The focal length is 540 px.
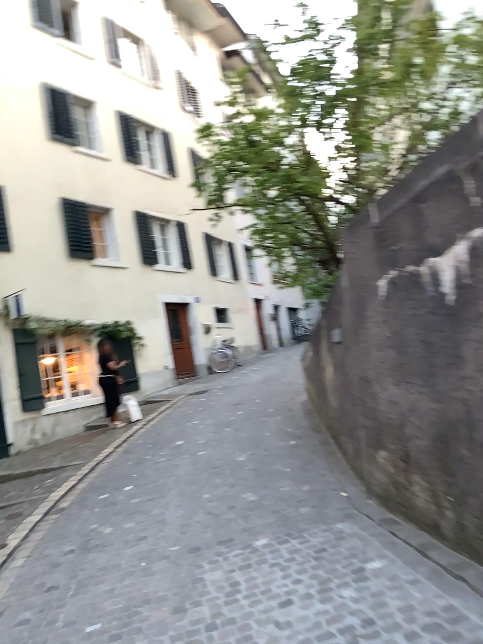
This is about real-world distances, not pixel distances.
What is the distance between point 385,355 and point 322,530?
130 centimetres

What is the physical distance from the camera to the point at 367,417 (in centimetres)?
421

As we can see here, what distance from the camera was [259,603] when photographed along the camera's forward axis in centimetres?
289

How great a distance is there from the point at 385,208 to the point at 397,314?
0.76 metres

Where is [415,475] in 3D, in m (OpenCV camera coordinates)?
(1.11, 1.02, 3.42)

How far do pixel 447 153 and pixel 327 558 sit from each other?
2474 mm

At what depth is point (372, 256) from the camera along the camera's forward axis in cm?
394

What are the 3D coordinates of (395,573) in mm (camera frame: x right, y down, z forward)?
(846, 1415, 2932)

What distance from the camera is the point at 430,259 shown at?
3.15 meters

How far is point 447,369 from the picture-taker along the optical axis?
3.02 meters

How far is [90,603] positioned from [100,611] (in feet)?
0.52

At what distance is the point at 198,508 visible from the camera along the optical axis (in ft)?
15.6

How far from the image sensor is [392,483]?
373cm

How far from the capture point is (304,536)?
12.1 feet

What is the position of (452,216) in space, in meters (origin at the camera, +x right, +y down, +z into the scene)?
(1.15, -0.53, 2.89)

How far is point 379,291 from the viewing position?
3867 millimetres
